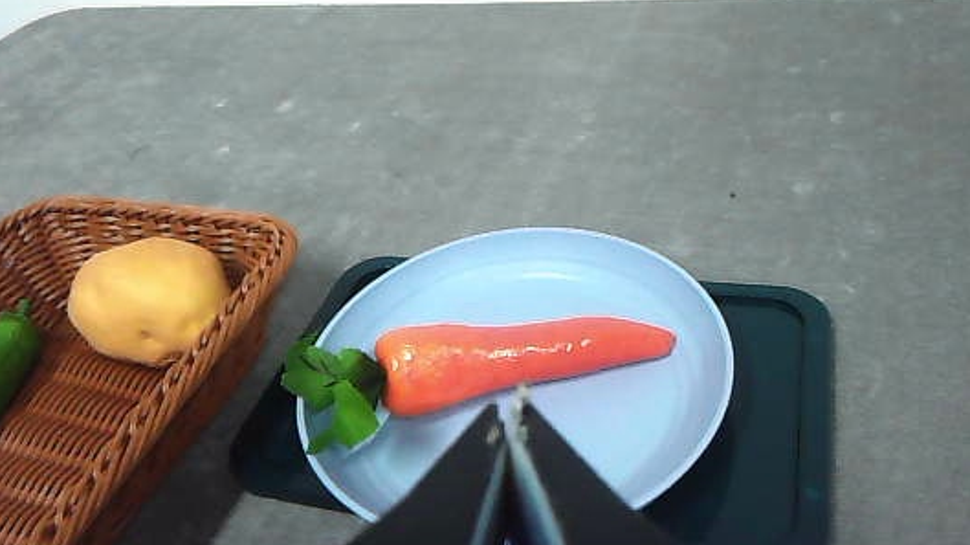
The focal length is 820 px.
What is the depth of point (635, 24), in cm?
70.3
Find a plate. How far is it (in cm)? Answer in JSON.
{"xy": [640, 417], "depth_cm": 36.9}
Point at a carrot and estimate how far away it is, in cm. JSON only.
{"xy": [521, 358], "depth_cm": 37.7}
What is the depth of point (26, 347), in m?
0.434
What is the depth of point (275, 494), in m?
0.375
